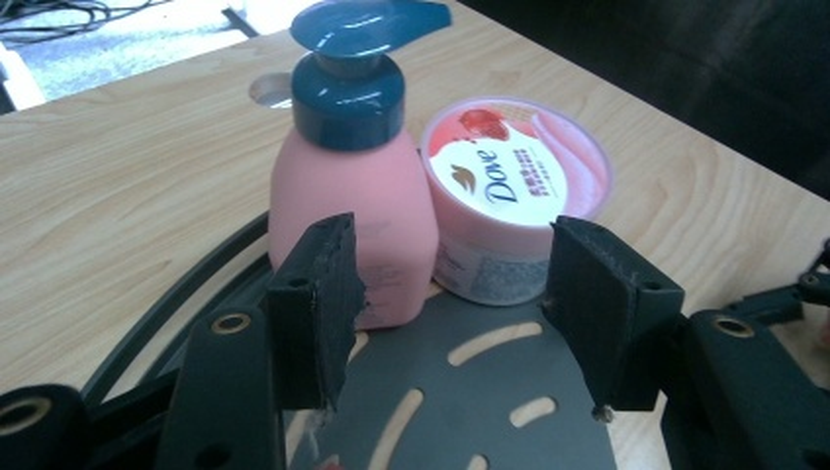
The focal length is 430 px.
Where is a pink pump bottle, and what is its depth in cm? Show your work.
Location: (347, 167)
Edges: (276, 159), (421, 167)
Span in the image = √((421 − 276)² + (167 − 159)²) = 145 px
Physical span ≈ 5.3 cm
Distance = focal length × physical span ÷ span in the image = 430 × 5.3 ÷ 145 = 15.7 cm
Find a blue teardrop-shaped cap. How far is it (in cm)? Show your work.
Location: (359, 28)
Edges: (290, 29), (439, 29)
Span in the image = 439 − 290 = 149 px
Physical span ≈ 4.5 cm
Distance = focal length × physical span ÷ span in the image = 430 × 4.5 ÷ 149 = 13.0 cm
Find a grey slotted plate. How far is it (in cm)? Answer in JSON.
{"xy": [459, 435], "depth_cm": 19.5}
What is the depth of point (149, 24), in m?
1.526
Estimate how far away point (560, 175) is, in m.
0.205
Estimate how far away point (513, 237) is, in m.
0.188
